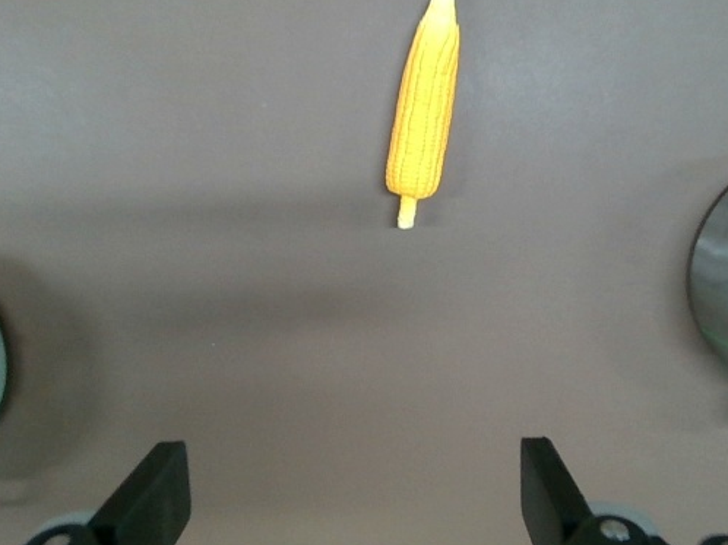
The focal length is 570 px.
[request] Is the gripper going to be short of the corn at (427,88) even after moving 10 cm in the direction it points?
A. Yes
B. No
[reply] A. Yes
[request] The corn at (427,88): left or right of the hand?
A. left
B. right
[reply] B. right
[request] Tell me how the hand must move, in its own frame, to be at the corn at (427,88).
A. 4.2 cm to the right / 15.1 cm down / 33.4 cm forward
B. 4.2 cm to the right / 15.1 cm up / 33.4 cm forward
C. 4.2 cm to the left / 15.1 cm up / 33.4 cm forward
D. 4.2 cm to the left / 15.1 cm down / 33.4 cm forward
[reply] B. 4.2 cm to the right / 15.1 cm up / 33.4 cm forward
